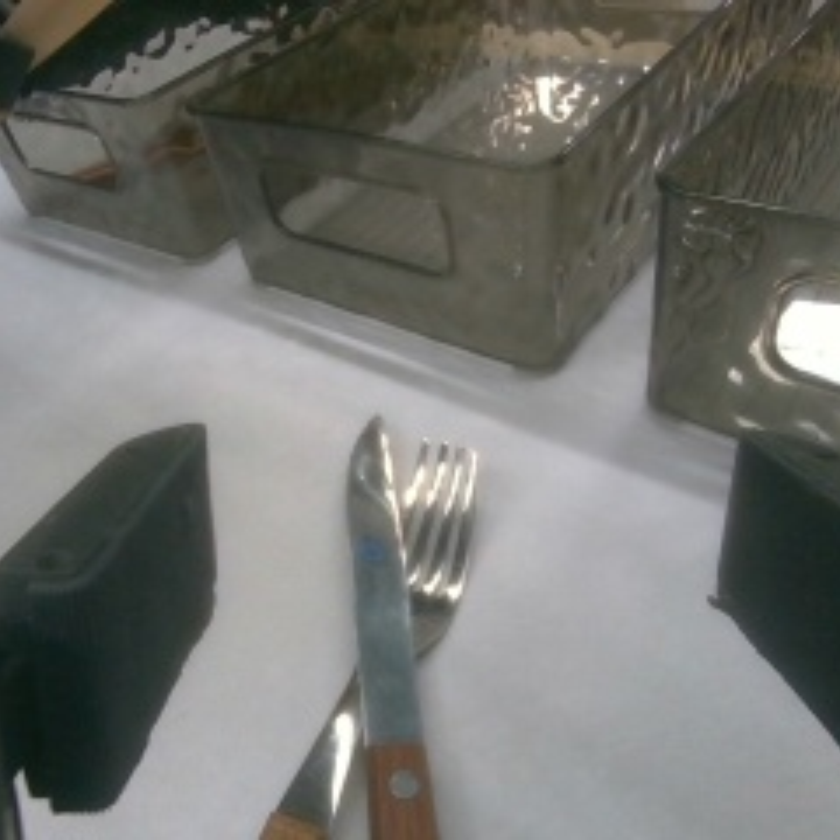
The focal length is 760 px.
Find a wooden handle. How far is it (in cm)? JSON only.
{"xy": [400, 796], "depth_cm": 15.7}
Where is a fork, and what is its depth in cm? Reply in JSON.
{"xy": [439, 498], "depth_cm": 22.9}
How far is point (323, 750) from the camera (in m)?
0.174
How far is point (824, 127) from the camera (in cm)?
30.8
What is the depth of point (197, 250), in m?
0.346
